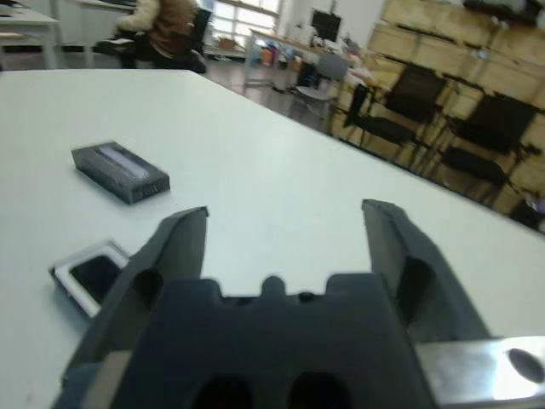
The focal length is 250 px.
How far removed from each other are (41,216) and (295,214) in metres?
0.278

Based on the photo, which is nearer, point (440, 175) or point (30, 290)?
point (30, 290)

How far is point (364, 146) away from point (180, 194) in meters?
2.637

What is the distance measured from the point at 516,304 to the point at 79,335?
1.489ft

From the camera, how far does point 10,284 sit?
0.615 ft

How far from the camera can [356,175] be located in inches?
20.00

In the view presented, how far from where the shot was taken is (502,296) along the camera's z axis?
1.028 ft

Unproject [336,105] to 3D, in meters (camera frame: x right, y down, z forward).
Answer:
(0.614, -1.250, 2.783)

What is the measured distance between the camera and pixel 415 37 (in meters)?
2.404

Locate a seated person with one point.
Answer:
[167,25]

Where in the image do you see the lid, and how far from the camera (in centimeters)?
(118, 174), 28.8 centimeters

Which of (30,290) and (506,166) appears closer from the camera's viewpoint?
(30,290)

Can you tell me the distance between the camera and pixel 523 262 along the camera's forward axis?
0.396 m

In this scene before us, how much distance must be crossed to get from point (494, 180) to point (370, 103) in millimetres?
1223

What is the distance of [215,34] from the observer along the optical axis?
4.013 meters

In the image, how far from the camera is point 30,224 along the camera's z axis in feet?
0.773

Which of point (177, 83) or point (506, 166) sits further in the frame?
point (506, 166)

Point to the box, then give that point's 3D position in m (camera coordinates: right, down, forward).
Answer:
(61, 273), at (-0.161, 0.041, 0.184)

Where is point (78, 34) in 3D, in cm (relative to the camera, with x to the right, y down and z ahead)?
(-194.5, -177.1, 234.8)

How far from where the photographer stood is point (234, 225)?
30.2 centimetres
